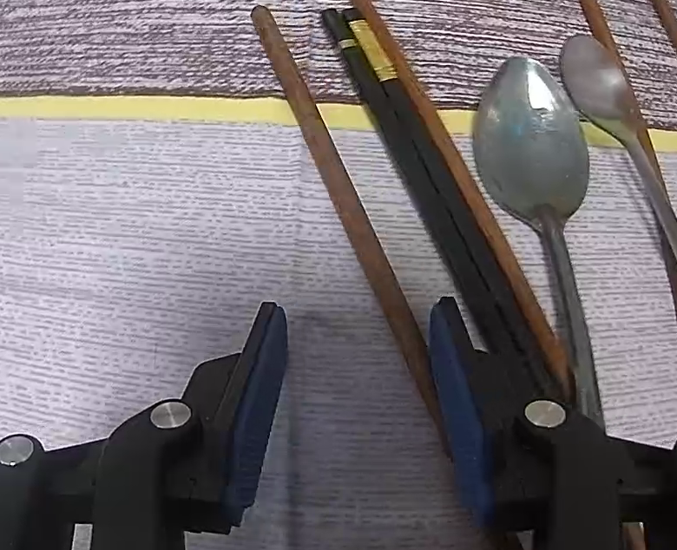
> checking depth order, pixel column 476, row 248 or pixel column 154, row 409 nearer the camera?
pixel column 154, row 409
> I'd like the distance from the camera to pixel column 422, row 265. Answer in centimetres. A rough figure will do. Don't use digits.
fourteen centimetres
> Depth of pixel column 2, row 84 from the viewer, in centimetres? A rough figure will do. Don't use digits.
seventeen centimetres
> Between pixel column 154, row 409 and pixel column 652, row 355, how far is it, in centimetres? A rough figure will do. Don't use digits.
thirteen centimetres
> the depth at pixel column 652, row 355, in centimetres? A rough figure will do. Don't use digits.
thirteen centimetres
> Tell me how far into the scene pixel column 605, row 101 sits, measured from the camera. Answer in centimetres. A rough figure will do. Don't use digits.
sixteen centimetres
> Estimate depth: pixel column 602, row 384. Answer in centimetres. A rough figure will do. Don't use digits.
thirteen centimetres
